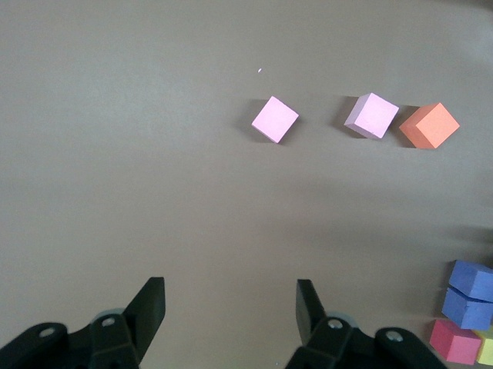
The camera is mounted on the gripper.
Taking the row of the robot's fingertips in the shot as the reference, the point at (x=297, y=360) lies below it.
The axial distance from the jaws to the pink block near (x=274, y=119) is 391 mm.
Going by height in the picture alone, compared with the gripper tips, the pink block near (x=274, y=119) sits higher.
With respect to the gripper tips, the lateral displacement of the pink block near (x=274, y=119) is 56 mm right.
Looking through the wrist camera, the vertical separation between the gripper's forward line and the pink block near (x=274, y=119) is 152 mm up.
